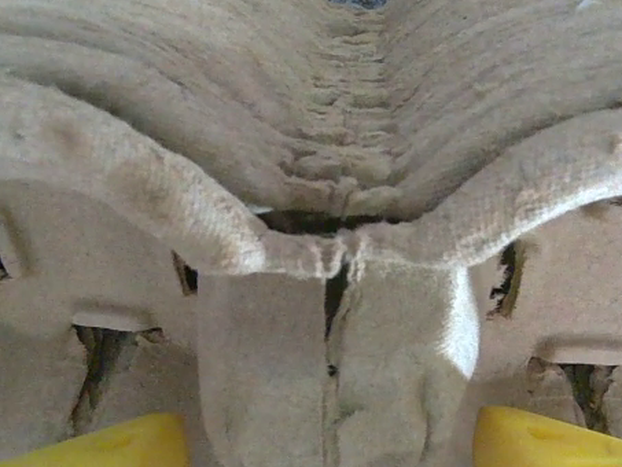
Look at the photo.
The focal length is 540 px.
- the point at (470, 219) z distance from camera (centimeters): 6.1
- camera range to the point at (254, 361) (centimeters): 7.6
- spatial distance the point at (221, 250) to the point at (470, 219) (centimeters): 2.9
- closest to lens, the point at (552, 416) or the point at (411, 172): point at (411, 172)
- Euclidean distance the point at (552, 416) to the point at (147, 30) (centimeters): 10.6
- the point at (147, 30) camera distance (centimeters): 7.4
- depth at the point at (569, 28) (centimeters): 7.3
